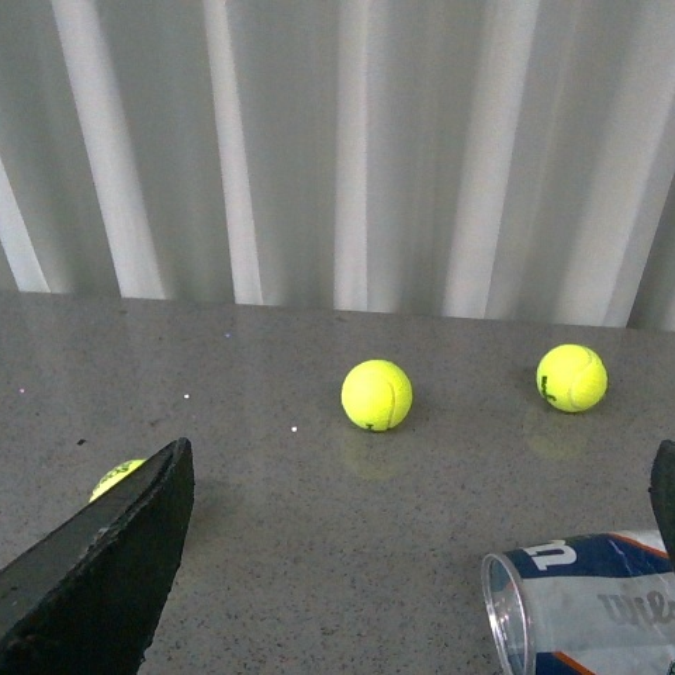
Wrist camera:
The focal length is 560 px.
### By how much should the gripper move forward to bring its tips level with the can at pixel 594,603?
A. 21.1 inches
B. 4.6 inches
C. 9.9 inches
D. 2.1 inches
B

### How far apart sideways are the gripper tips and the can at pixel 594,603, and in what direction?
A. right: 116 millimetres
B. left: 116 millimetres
A

